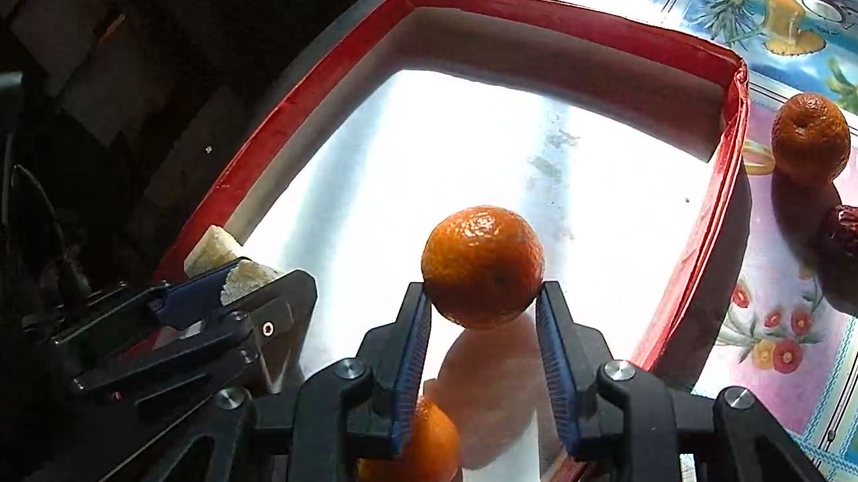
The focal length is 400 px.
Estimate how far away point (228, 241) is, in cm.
17.1
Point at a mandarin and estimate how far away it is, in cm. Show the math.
Location: (482, 265)
Edge pixels: (425, 288), (541, 245)
Size in the image = sqrt((541 - 425)^2 + (288 - 245)^2) = 124 px
Actual size: about 3.7 cm
Distance from the camera = focal length * actual size / size in the image = 400 * 3.7 / 124 = 11.9 cm
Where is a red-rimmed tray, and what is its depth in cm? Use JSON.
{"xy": [570, 20], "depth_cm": 17.8}
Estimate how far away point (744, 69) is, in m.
0.13
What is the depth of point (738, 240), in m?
0.13
